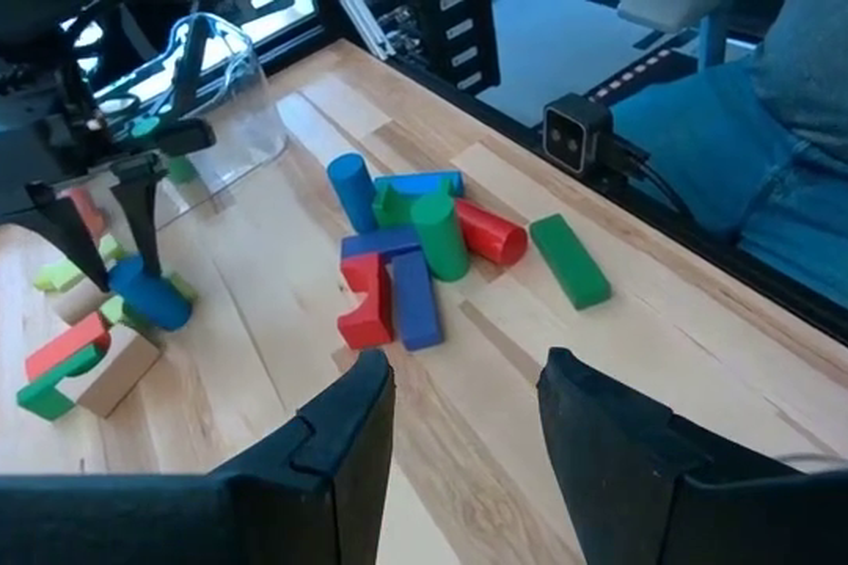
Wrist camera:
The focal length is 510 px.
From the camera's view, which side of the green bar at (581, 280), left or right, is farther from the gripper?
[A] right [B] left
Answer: A
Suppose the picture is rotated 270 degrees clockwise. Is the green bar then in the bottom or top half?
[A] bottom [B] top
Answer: B
